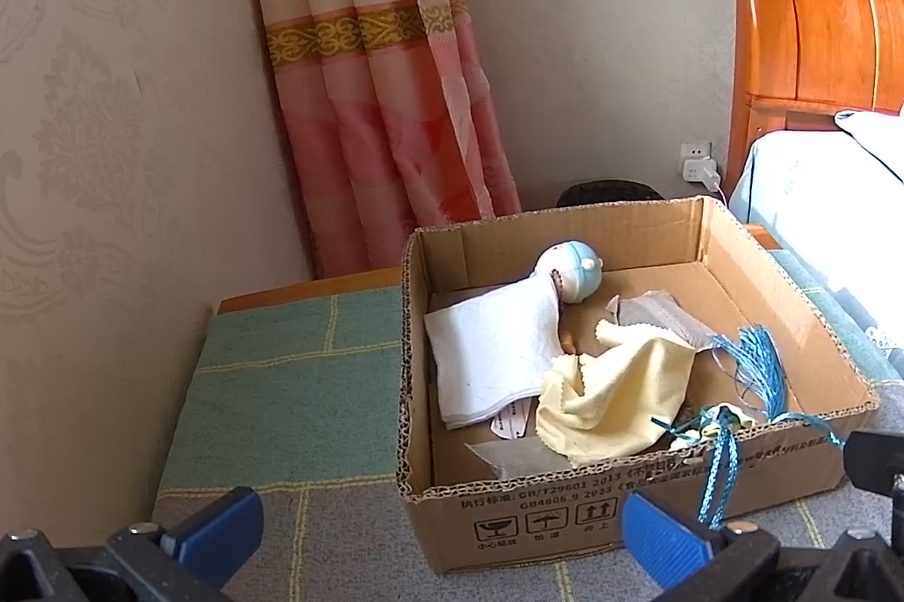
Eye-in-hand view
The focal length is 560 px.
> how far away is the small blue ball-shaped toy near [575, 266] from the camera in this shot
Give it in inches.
Roughly 15 in.
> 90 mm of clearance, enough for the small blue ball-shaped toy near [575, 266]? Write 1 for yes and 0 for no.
1
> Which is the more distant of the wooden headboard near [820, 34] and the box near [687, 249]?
It's the wooden headboard.
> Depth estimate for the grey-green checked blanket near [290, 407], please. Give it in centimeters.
It's 39 cm away.
